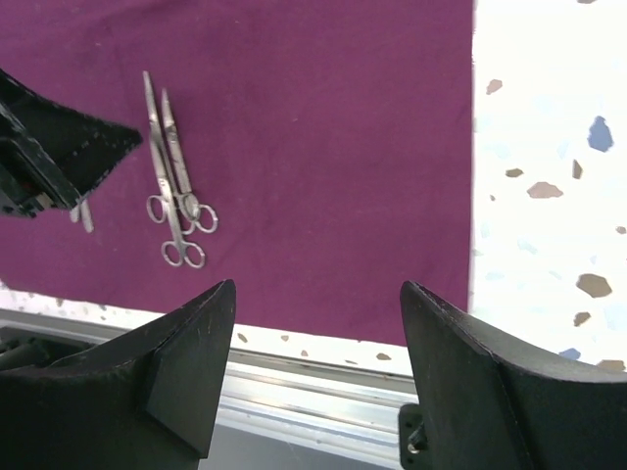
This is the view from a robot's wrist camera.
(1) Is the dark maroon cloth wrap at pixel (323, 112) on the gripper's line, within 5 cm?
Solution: Yes
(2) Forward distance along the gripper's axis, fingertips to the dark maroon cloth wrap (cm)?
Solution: 18.0 cm
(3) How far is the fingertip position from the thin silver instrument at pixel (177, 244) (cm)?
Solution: 27.8 cm
